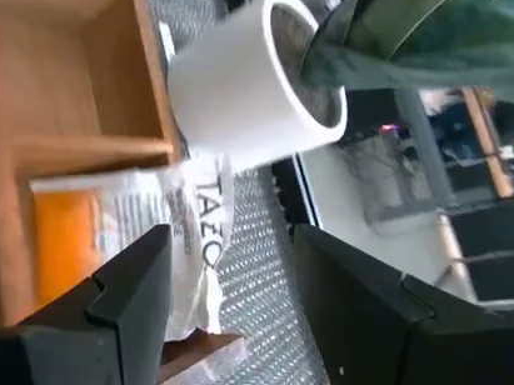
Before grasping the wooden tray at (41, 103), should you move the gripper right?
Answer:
No.
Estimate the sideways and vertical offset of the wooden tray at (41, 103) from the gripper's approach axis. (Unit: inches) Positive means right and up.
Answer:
(-3.1, 0.8)
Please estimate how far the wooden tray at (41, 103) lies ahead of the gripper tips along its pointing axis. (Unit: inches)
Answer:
3.1
